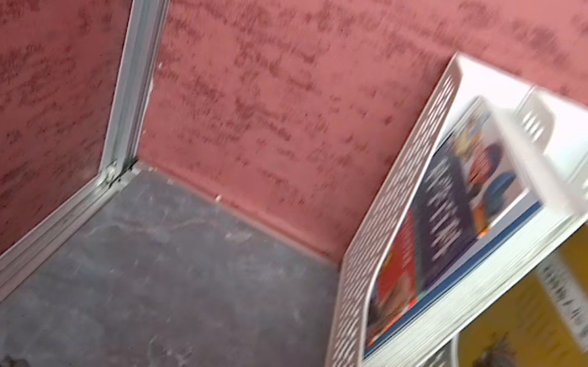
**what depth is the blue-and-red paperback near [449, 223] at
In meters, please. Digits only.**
0.400

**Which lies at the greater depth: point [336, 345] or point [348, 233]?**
point [348, 233]

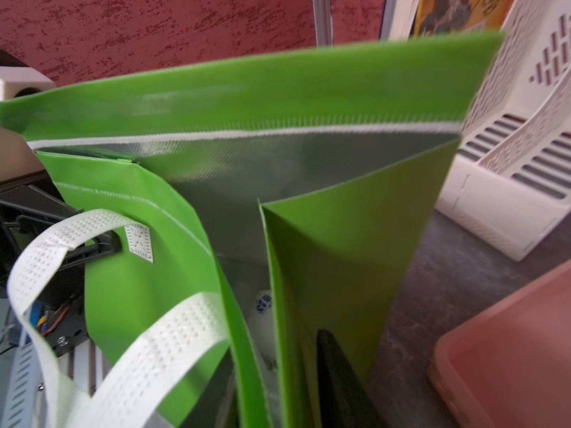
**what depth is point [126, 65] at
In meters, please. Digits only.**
0.510

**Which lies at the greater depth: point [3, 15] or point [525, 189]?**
point [3, 15]

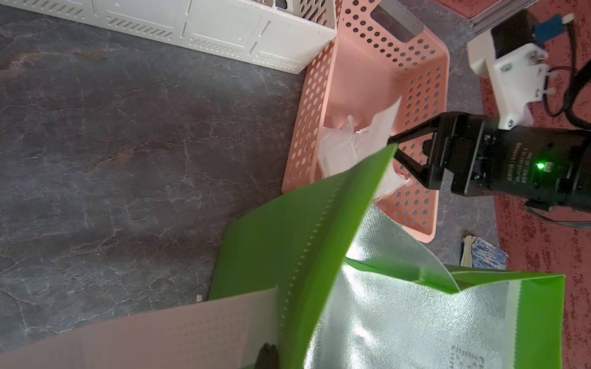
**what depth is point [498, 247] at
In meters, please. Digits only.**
0.626

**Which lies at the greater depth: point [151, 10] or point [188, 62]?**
point [188, 62]

